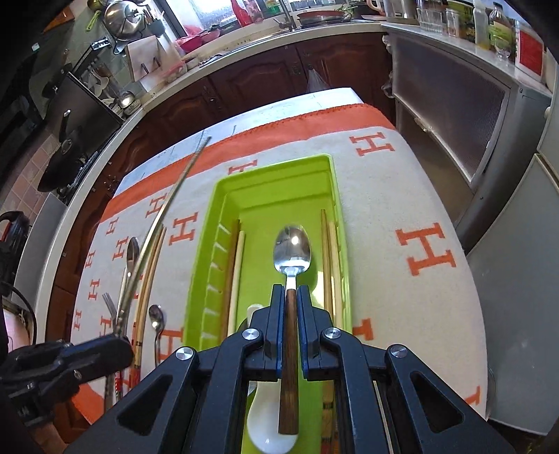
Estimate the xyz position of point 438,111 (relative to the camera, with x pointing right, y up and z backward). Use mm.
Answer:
(439, 379, -429)

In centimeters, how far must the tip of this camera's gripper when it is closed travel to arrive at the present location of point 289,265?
2.2

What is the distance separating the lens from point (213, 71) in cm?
61.1

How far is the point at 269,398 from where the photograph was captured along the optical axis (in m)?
0.125

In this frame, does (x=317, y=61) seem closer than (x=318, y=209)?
No

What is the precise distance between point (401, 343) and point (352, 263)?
0.252 ft

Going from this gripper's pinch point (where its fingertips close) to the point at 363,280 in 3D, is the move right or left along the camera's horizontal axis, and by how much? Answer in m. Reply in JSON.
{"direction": "right", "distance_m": 0.058}

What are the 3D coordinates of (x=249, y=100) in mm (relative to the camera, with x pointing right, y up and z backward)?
(-164, 589, -756)

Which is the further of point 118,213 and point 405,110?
point 405,110

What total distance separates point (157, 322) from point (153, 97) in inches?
41.47

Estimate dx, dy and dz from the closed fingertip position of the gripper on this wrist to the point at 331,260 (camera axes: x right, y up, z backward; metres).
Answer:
(0.034, 0.020, -0.044)

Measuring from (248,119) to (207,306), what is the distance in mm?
365

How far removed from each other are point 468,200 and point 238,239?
594mm

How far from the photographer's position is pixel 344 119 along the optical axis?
27.5cm

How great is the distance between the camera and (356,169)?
0.220m

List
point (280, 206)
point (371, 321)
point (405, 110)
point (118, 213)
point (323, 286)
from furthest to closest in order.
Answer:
point (405, 110) → point (118, 213) → point (280, 206) → point (323, 286) → point (371, 321)

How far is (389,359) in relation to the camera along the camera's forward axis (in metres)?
0.063

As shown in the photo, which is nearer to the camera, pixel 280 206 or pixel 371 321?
pixel 371 321

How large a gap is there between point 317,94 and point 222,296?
1.323 ft

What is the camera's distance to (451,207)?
0.539m

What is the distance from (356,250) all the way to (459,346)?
12.3 centimetres

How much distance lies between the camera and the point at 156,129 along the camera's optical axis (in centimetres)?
78.4

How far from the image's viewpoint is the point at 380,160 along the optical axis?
21.7cm

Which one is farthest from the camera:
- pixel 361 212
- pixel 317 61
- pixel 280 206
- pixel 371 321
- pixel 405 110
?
pixel 405 110

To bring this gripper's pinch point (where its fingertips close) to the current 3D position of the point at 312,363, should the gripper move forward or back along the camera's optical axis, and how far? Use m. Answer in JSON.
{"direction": "back", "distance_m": 0.062}

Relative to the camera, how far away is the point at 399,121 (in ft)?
2.496

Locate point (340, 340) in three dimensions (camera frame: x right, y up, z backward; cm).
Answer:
(2.0, -3.8, -7.4)
